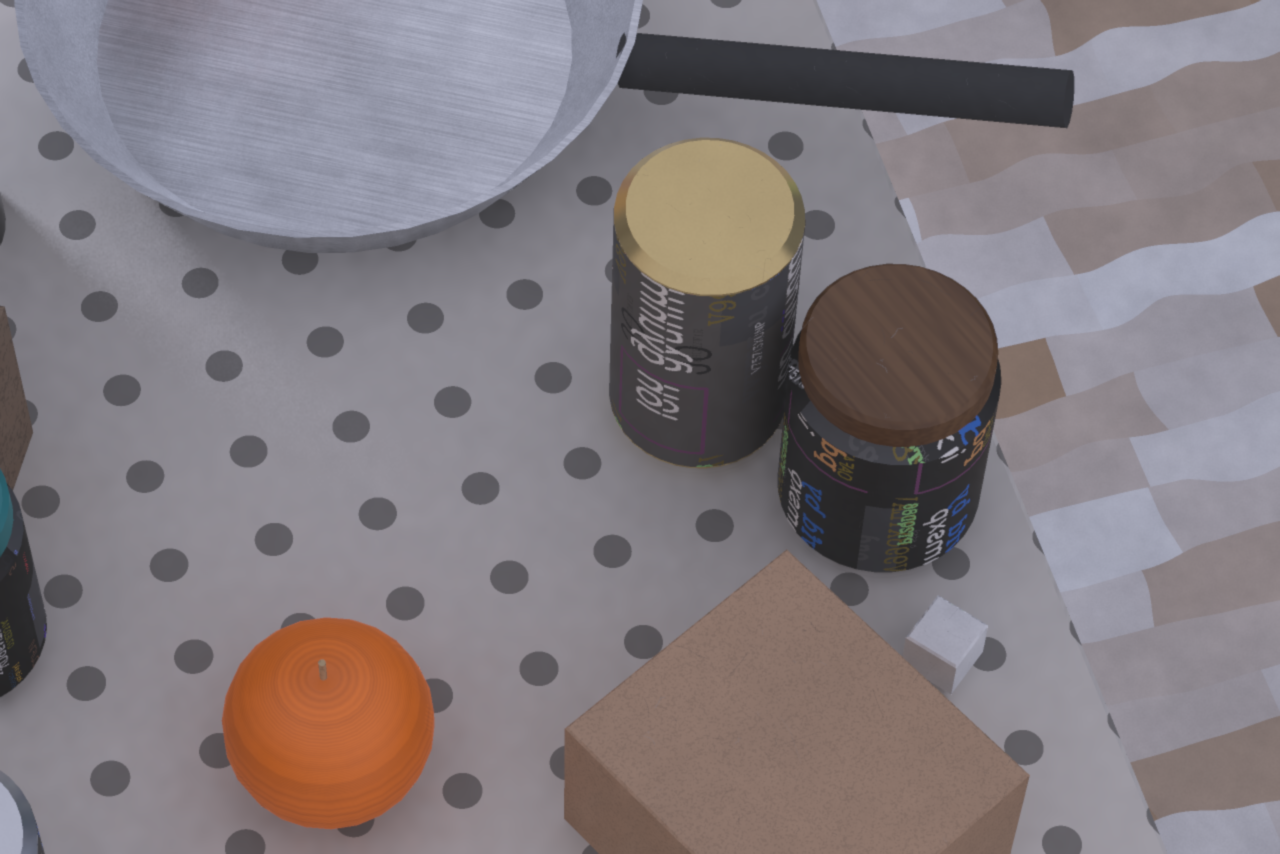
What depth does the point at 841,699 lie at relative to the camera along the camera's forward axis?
1.226m

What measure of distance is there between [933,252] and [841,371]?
109.7 cm

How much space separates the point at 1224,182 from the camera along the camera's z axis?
2.378m

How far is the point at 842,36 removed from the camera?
2434mm

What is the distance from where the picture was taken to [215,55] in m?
1.444

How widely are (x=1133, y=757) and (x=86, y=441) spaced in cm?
96.2

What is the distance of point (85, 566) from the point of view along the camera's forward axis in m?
1.327

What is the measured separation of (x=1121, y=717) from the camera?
85.54 inches

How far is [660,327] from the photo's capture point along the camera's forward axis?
4.190ft

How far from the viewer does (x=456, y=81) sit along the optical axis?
1.439 m

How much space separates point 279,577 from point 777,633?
0.645ft

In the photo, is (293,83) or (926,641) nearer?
(926,641)

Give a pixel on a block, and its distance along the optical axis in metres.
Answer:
(945, 644), 1.293 metres

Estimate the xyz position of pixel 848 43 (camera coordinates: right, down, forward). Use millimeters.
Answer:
(137, -253, 2431)

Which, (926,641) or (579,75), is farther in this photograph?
(579,75)

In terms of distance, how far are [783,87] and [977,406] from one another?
0.603 ft

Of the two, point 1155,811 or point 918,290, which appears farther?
point 1155,811

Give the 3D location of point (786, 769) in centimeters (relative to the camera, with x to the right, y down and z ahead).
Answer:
(4.8, 11.2, 121.2)
